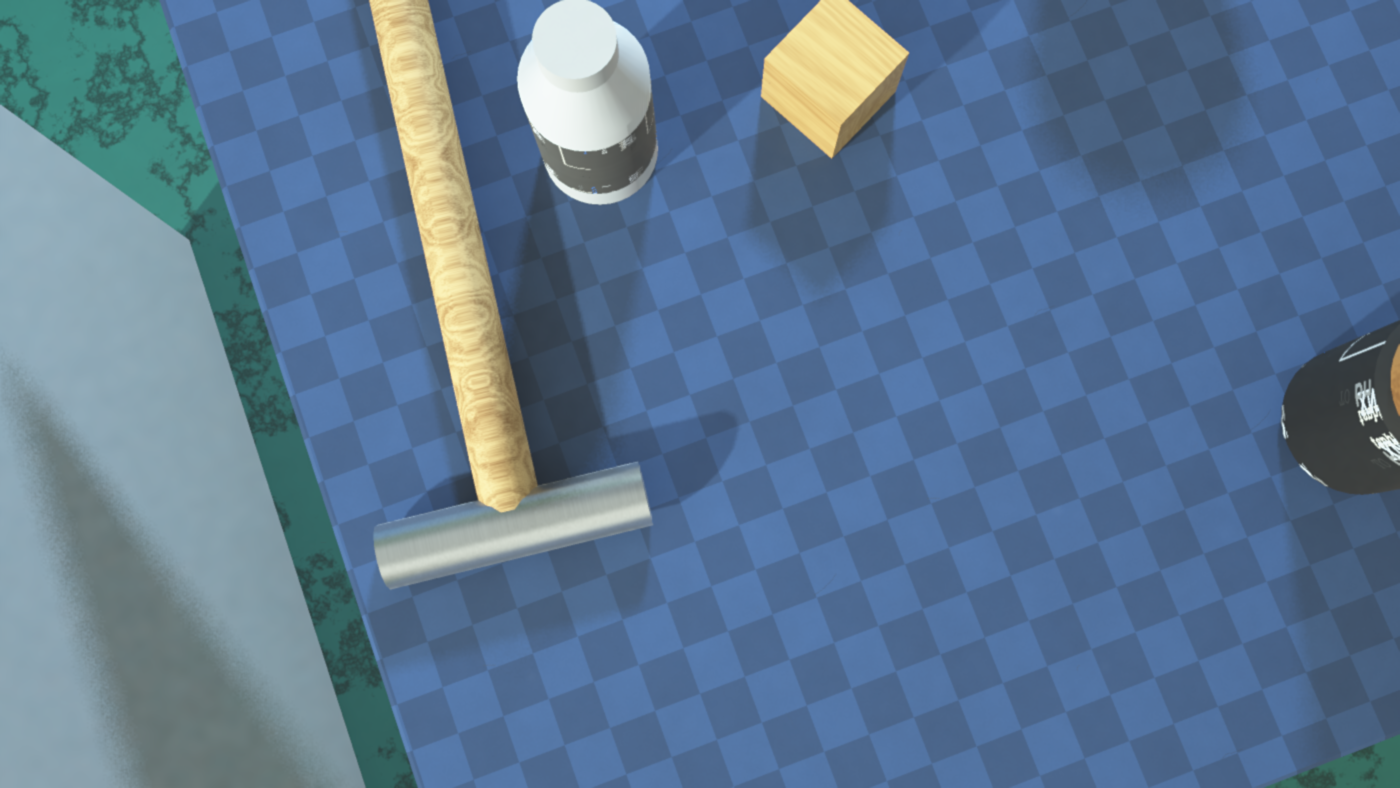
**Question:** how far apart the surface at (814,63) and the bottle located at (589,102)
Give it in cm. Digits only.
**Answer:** 11.0

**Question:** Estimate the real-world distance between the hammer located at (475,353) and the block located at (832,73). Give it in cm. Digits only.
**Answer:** 18.6

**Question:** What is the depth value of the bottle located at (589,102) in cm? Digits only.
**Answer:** 50.3

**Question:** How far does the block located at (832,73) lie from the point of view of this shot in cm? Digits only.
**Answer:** 56.2

